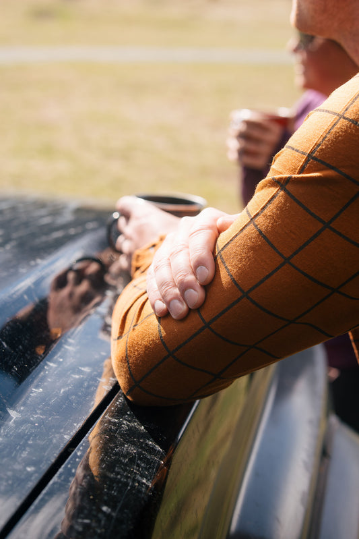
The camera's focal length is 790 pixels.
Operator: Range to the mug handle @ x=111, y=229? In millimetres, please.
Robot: Around 1197 mm
